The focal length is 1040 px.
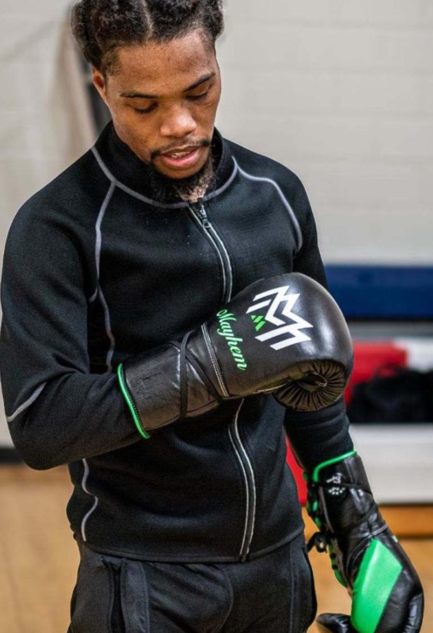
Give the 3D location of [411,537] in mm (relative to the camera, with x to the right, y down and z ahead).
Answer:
(672, 762, 3591)

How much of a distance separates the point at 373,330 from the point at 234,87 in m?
1.13

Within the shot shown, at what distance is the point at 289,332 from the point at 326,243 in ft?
10.2

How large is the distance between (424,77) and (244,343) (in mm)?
3247

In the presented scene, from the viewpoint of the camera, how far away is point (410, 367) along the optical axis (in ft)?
12.8

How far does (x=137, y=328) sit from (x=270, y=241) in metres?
0.22

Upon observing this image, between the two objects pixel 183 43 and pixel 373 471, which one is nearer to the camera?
pixel 183 43

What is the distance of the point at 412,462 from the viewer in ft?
11.7

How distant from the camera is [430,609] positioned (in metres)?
3.00

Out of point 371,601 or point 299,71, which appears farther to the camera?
point 299,71

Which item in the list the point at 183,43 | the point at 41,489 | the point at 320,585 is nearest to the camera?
the point at 183,43

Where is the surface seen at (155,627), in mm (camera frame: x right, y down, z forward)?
(-76, 387, 1303)

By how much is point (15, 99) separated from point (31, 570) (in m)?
1.85

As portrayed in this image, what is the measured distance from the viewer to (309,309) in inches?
51.0

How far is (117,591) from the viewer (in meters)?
1.32

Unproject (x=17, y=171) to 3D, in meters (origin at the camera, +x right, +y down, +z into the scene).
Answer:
(-0.79, -0.58, 4.13)

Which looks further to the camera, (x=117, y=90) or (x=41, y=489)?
(x=41, y=489)

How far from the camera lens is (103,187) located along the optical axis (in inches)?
51.4

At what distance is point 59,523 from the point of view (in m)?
3.69

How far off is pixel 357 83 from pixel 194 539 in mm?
3180

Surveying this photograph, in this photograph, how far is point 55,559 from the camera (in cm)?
336

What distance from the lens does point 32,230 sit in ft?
4.09

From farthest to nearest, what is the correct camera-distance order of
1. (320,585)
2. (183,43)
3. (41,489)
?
(41,489), (320,585), (183,43)
